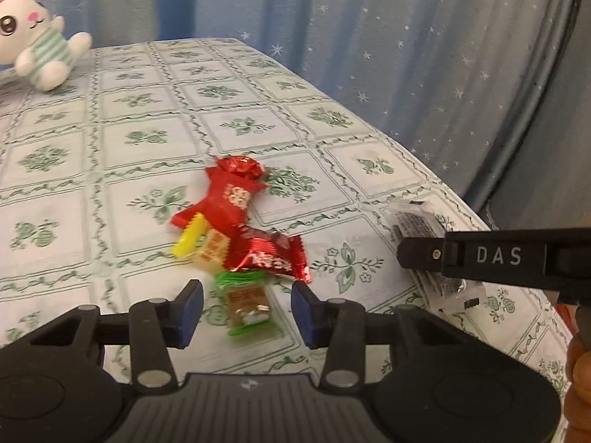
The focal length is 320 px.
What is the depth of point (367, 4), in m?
0.601
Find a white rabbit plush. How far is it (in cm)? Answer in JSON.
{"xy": [19, 32], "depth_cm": 27.6}
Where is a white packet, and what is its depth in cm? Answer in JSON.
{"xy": [411, 218], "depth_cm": 19.4}
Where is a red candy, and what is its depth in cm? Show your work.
Position in the image: (277, 254)
Edges: (229, 246), (306, 258)
Apparent size = √((306 − 229)² + (258 − 246)²) = 78 px
Real size ≈ 4.8 cm
Distance from the camera = focal length × real size ÷ apparent size = 320 × 4.8 ÷ 78 = 19.7 cm
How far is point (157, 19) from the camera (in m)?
0.522
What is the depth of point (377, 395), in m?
0.052
